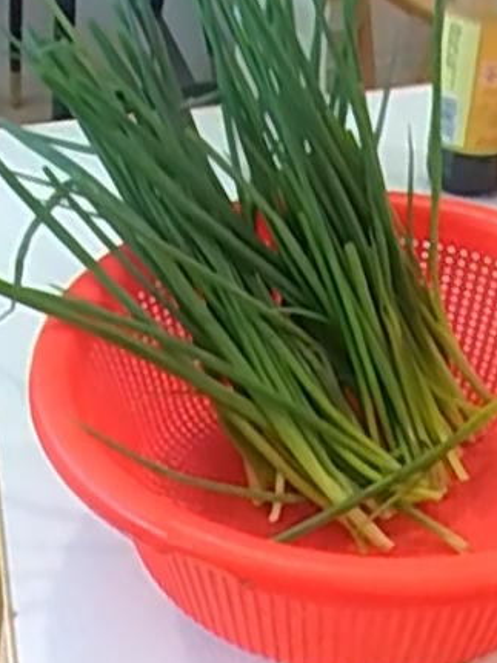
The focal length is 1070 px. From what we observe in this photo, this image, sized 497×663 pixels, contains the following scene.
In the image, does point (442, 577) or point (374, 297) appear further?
point (374, 297)

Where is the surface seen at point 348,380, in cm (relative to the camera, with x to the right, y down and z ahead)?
(5.1, 2.5, 54.4)

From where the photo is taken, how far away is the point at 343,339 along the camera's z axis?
0.533m

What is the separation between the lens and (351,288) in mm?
530

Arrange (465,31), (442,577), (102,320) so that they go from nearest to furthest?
(442,577)
(102,320)
(465,31)

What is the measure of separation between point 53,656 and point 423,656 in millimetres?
166

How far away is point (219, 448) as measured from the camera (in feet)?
1.767

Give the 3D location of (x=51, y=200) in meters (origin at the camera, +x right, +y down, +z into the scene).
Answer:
(-0.098, -0.065, 0.543)

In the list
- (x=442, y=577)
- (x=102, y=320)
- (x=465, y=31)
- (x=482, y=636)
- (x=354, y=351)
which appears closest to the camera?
(x=442, y=577)

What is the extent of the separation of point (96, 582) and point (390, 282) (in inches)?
8.21

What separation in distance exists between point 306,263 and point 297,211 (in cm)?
2.6

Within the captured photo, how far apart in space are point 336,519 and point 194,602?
0.277ft

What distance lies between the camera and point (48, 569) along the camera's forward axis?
0.496m

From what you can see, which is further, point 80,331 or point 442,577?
point 80,331

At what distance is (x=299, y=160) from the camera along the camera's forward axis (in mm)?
549

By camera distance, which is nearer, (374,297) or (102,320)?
(102,320)

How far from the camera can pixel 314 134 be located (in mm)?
559

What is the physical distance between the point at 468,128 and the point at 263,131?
0.836 ft

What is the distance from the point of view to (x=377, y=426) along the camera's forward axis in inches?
20.83

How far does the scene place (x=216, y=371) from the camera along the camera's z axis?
1.624 feet

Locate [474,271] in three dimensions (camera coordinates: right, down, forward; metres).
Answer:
(0.120, -0.032, 0.566)

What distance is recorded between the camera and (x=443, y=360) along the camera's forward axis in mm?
564

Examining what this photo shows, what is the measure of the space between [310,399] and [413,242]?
11.5cm
